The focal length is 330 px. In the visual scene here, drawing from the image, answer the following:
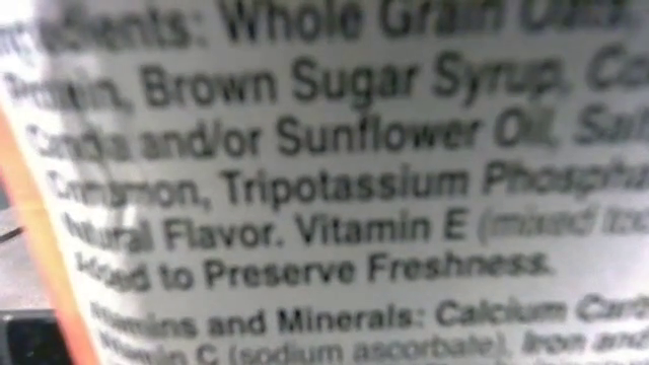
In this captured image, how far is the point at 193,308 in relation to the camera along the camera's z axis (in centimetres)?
3.4

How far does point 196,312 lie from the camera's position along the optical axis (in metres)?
0.034

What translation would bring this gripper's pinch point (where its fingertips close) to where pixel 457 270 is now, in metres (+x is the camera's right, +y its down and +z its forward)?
(0.003, -0.010, -0.077)

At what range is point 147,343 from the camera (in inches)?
1.38

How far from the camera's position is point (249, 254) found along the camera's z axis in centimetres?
3.2

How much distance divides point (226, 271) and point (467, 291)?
2.4 centimetres

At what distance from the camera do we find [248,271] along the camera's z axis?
3.3 cm

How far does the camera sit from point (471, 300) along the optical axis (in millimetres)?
33

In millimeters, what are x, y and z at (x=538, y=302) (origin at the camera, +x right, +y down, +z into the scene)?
(22, 12, 33)

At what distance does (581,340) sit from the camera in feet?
0.113

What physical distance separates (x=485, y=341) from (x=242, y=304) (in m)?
0.026

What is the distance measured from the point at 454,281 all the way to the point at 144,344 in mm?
33

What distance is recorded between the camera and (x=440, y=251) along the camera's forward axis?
0.032m

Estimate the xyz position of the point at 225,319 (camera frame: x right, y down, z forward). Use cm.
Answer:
(-1.0, 1.4, 3.4)

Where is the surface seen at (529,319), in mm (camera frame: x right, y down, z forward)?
(21, 14, 34)

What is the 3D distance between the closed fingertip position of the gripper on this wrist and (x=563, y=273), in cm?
7.8

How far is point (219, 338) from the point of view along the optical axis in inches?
1.37
